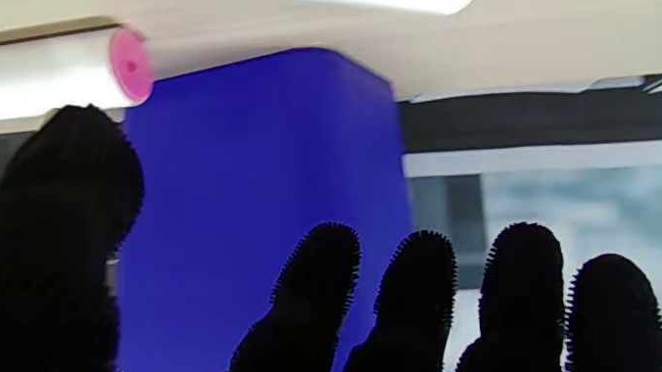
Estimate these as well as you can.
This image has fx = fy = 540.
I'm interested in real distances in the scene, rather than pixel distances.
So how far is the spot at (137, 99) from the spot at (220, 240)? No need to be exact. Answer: About 4 inches
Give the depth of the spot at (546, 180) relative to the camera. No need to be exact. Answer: About 23 inches
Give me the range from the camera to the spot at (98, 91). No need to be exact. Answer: About 11 inches
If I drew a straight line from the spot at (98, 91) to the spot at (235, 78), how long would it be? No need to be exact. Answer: About 4 inches
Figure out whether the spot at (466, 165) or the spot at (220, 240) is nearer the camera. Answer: The spot at (220, 240)
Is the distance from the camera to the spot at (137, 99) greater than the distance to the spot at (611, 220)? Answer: No
